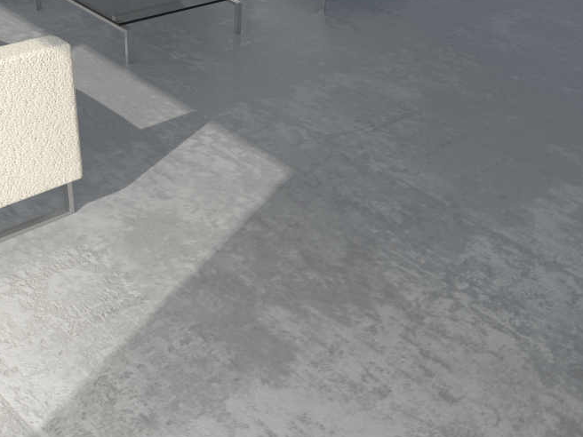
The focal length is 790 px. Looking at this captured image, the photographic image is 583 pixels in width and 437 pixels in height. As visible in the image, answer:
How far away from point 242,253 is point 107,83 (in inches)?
50.1

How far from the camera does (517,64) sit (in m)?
3.89

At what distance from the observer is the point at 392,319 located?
226 cm

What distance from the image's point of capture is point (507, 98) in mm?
3557

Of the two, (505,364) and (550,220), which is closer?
(505,364)

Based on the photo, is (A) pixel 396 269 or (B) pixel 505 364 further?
(A) pixel 396 269

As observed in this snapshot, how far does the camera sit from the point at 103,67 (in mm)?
3458

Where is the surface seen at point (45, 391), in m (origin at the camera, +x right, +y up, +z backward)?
(-0.60, -0.42, -1.94)

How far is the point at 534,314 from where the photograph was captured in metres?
2.32

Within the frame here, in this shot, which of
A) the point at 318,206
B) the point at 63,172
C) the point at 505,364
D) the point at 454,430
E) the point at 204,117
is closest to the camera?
the point at 454,430

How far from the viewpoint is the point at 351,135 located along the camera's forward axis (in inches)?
124

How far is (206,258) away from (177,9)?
159 centimetres

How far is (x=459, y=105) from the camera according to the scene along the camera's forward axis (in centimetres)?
345

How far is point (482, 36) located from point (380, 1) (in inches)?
25.6

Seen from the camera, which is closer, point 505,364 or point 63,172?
point 505,364

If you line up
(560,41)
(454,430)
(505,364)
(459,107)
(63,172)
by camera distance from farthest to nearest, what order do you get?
1. (560,41)
2. (459,107)
3. (63,172)
4. (505,364)
5. (454,430)

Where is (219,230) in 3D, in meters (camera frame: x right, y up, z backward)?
(-0.23, -0.04, -2.55)

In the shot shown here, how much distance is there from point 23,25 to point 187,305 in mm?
2138

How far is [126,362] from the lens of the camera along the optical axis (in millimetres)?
2036

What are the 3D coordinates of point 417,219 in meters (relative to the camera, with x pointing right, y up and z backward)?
(0.43, 0.00, -2.69)

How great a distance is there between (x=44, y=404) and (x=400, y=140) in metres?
1.78

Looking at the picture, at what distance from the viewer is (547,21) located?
4438mm

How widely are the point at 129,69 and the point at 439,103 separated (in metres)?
1.36
